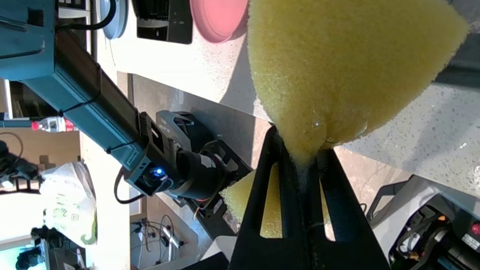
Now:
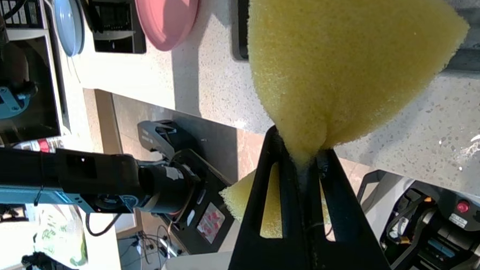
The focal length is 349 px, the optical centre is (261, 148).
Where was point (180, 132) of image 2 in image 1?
[197, 125]
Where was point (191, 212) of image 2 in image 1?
[218, 201]
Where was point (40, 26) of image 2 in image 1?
[82, 7]
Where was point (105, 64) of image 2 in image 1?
[146, 50]
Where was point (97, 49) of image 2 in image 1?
[139, 35]
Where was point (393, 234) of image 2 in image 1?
[403, 248]
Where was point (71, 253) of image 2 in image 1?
[82, 231]
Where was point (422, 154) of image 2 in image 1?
[467, 166]
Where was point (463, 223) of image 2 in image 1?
[476, 245]
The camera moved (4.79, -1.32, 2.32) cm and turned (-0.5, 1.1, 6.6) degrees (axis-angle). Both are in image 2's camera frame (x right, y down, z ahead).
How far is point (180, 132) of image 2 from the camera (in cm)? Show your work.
Same point in image 1: (197, 125)
Lens distortion: small
Corrected for the turn = (197, 125) rotated by (0.5, -1.1, -6.6) degrees = (188, 130)
Parallax in x = 188 - 180 = 8 px, too small to triangulate
Estimated depth ≈ 226.9 cm
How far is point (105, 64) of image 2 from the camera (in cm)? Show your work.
Same point in image 1: (146, 50)
Lens distortion: small
Corrected for the turn = (146, 50) rotated by (0.5, -1.1, -6.6) degrees = (127, 60)
Parallax in x = 127 - 105 = 22 px
Pixels from centre = 127 - 261 = -134 px
Depth = (focal length × move right - pixels from centre × move ahead) / parallax = (349 × 4.79 - (-134) × 2.32) / 22 = (1671.71 - (-310.88)) / 22 = 1982.59 / 22 = 90.1 cm
